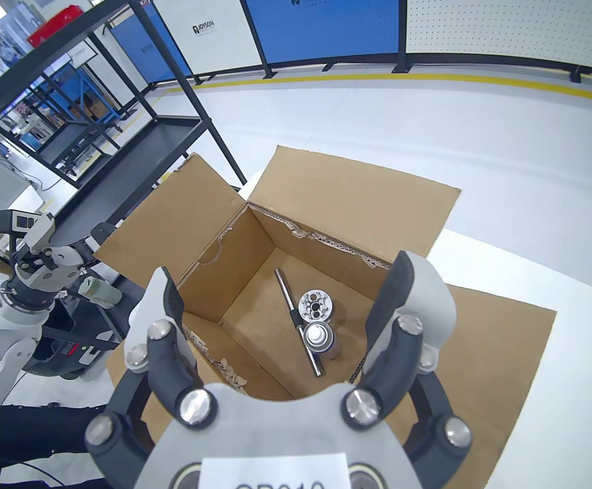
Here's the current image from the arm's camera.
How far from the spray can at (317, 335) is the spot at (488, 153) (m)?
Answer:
1.519 metres
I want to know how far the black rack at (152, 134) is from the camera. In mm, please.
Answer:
758 millimetres
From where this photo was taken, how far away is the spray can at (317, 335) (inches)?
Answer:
12.9 inches
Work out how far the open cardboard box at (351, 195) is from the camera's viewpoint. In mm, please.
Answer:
322 millimetres
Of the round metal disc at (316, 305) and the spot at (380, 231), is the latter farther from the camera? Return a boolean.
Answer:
False
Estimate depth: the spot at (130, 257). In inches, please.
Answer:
13.5 inches
